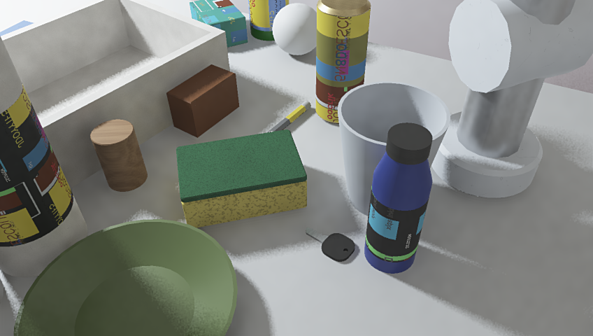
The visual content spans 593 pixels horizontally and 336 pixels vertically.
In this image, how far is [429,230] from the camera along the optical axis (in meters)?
0.43

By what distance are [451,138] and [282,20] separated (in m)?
0.28

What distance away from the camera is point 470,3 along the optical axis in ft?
1.27

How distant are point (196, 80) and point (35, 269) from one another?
0.25 m

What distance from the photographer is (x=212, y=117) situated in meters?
0.54

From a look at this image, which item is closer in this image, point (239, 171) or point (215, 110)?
point (239, 171)

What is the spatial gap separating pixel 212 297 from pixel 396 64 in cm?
41.3

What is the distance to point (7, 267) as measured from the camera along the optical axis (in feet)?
1.30

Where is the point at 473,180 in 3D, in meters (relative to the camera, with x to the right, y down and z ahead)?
(0.163, 0.011, 0.450)

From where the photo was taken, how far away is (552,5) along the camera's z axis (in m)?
0.35

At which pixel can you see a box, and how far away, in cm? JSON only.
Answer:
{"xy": [222, 19], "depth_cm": 66.7}

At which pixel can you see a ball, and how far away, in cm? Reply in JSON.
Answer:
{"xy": [296, 29], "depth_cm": 62.2}

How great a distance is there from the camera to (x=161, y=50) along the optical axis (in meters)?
0.65

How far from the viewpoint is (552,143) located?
521mm

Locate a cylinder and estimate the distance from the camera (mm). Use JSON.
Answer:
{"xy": [119, 155], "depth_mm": 447}

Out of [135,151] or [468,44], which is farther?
[135,151]

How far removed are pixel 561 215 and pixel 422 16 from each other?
51.6 centimetres

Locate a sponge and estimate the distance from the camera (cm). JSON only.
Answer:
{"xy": [240, 178], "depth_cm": 42.9}

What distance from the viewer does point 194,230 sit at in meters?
0.41

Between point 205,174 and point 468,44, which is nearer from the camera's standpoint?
point 468,44

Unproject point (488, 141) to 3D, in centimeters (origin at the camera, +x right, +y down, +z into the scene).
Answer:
(17.4, -2.4, 44.3)
